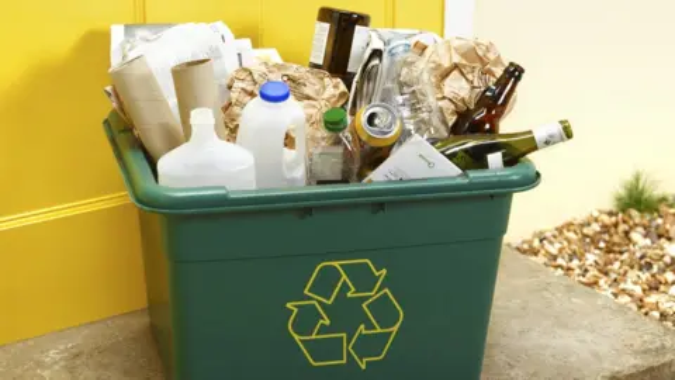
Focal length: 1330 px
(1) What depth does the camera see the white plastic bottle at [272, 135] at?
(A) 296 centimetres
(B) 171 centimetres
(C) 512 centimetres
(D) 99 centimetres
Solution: B
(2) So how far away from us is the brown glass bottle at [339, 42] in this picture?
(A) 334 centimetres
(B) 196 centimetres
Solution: B
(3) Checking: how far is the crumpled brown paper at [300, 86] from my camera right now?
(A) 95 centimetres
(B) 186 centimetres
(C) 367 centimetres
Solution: B
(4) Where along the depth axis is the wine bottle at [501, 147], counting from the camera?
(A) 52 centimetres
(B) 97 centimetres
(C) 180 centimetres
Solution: C
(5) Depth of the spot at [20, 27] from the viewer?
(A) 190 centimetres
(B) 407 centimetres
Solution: A
